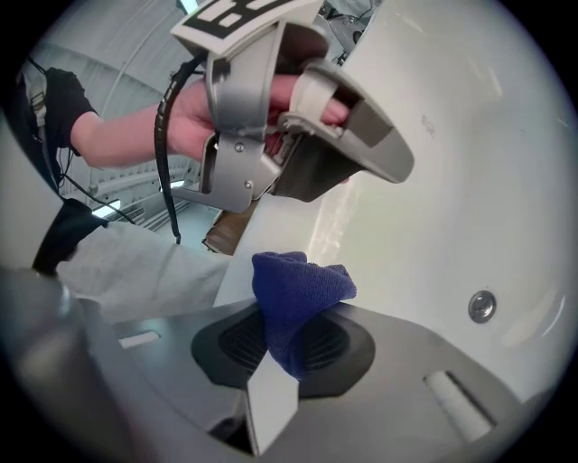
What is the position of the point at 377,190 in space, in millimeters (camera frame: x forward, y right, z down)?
(214, 156, -71)

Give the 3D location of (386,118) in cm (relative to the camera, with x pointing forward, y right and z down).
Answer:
(6.7, 6.8, -7.9)

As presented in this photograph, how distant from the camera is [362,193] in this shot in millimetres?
211

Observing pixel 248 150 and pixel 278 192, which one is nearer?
pixel 248 150

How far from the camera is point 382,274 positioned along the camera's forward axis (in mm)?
213

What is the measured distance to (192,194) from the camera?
3.87 inches

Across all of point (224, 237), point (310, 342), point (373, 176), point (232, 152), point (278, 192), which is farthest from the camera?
point (224, 237)

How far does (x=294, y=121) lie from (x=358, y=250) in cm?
20.0

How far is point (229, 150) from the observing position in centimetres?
8.5

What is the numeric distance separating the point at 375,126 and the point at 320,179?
0.07 meters

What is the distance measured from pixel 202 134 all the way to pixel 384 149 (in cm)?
14.9

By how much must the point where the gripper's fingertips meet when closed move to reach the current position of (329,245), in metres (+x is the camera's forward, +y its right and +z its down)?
(0.094, 0.067, -0.030)

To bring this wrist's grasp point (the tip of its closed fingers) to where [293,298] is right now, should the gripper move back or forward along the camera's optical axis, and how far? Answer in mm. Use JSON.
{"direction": "back", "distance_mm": 44}

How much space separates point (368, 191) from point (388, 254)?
123mm

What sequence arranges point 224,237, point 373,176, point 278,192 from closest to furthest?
point 278,192 < point 373,176 < point 224,237

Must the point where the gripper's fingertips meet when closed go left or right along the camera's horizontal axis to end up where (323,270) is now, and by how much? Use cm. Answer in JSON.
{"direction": "right", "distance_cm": 2.5}

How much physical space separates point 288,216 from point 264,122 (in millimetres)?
125

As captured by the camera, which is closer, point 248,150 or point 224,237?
point 248,150

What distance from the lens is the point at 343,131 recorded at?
0.256 ft

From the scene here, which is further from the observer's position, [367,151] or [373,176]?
[373,176]

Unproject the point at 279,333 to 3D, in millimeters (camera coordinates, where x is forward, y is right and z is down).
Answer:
(63, -5, 56)

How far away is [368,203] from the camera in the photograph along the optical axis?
0.21 metres

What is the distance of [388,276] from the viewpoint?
21.6 cm

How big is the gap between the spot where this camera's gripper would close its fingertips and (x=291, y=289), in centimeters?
4.9

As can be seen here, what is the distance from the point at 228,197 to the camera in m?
0.10

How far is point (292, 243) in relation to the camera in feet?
0.60

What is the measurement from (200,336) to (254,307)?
0.03 m
